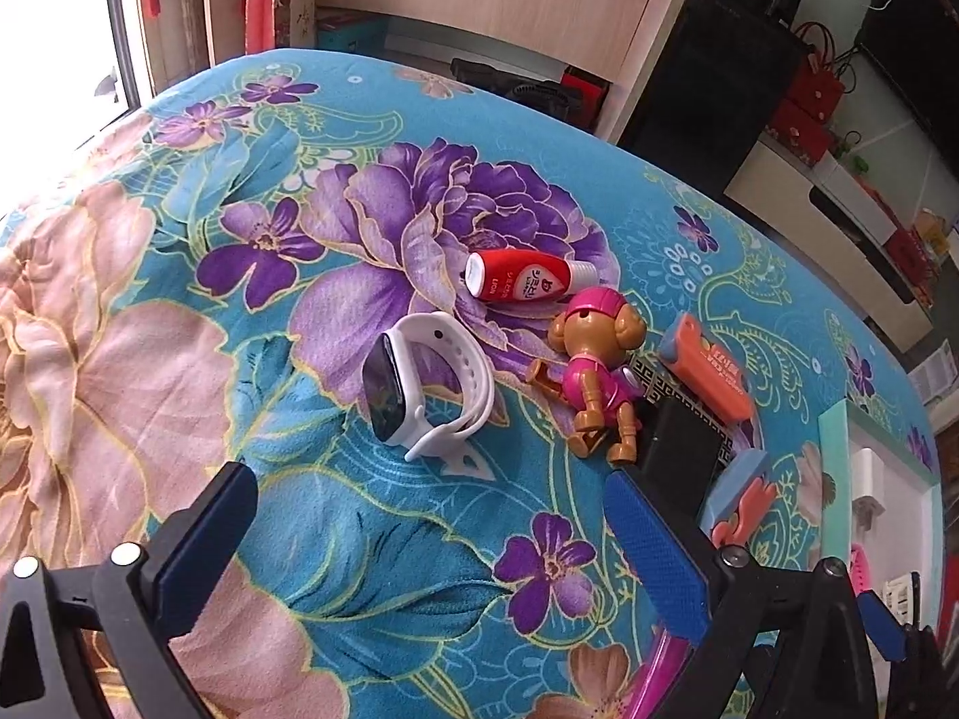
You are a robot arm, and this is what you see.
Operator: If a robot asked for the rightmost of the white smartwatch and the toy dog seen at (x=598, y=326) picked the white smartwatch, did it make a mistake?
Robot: Yes.
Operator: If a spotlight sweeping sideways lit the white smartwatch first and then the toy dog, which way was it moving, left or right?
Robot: Right.
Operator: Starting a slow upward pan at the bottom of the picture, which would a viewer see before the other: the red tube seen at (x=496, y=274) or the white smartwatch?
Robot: The white smartwatch.
